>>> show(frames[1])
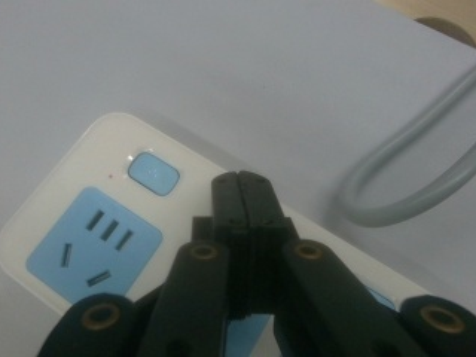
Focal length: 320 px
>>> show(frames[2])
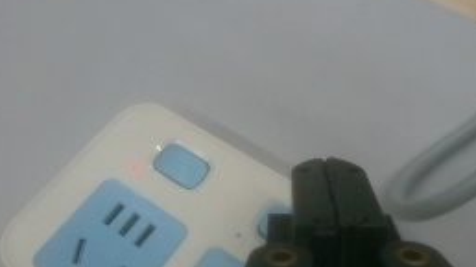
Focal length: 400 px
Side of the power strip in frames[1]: left.
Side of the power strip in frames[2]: left.
